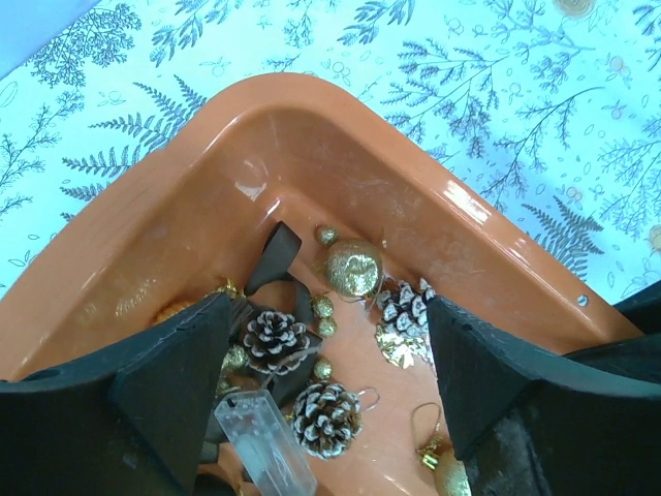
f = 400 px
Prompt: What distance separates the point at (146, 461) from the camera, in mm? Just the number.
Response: 82

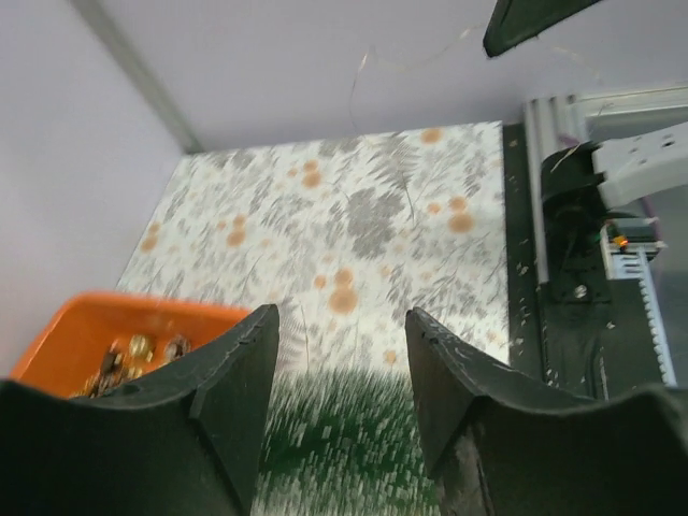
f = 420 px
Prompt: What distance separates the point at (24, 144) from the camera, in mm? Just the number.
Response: 640

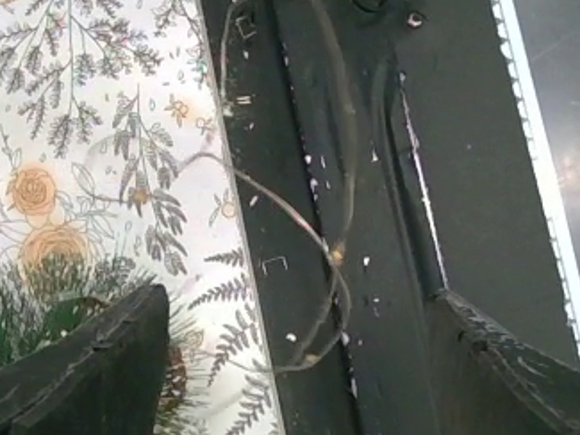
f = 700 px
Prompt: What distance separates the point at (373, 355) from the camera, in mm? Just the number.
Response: 373

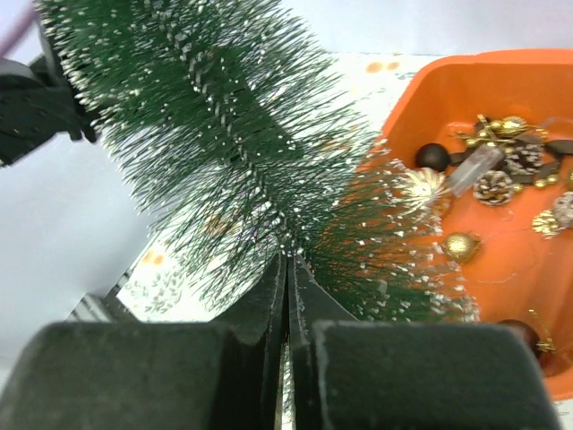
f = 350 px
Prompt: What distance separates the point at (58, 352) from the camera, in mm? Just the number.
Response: 32

